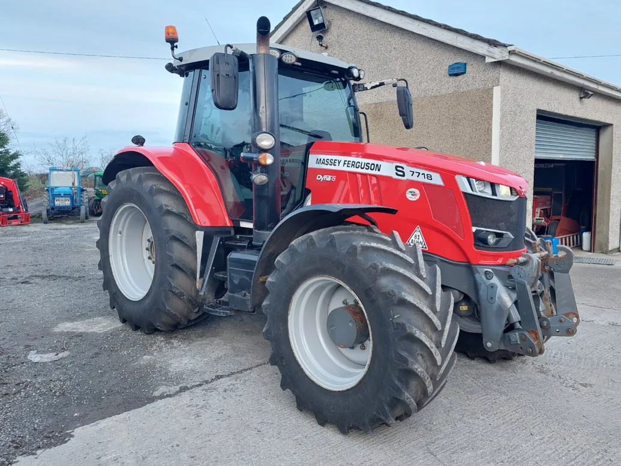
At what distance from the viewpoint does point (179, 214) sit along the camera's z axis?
3943mm

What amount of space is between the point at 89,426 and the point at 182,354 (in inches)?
42.9

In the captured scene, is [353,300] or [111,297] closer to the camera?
[353,300]

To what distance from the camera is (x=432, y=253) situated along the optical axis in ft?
9.89

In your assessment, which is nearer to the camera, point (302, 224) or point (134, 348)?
point (302, 224)

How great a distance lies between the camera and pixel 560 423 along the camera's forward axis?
9.27 feet

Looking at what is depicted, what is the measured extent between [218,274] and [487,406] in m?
2.18

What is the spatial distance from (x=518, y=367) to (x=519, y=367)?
0.06ft

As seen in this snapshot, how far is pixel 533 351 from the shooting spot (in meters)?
2.73

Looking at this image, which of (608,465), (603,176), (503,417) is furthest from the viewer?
(603,176)

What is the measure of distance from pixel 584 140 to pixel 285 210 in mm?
7755

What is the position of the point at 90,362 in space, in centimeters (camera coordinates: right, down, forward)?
(-168, 99, 376)

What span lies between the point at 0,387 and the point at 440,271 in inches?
118

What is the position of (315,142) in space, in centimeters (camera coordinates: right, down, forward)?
(4, -69, 367)

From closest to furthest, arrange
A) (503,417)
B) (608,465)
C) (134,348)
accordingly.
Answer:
(608,465)
(503,417)
(134,348)

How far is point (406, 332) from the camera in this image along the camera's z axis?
2339mm

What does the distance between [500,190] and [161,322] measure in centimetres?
281

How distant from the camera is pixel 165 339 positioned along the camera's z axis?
4.24m

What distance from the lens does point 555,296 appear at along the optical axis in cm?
314

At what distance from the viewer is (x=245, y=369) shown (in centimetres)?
360

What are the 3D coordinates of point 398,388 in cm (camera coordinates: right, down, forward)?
(44, 77, 239)

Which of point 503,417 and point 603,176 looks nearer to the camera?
point 503,417

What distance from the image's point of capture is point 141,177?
13.7 feet
